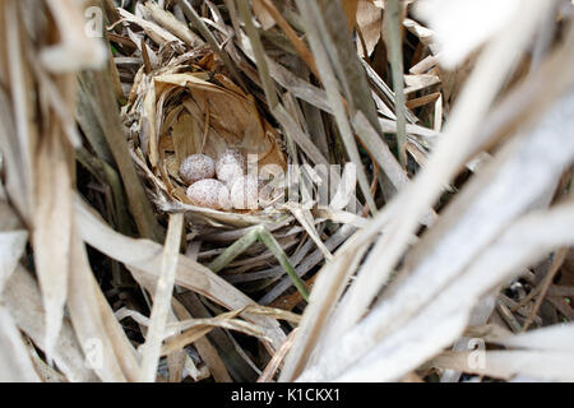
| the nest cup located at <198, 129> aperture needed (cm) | 7.6 |
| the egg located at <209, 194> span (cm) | 1.8 |
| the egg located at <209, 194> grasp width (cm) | 1.2 |
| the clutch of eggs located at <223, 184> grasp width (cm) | 3.6 |
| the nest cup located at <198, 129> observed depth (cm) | 33.3 |
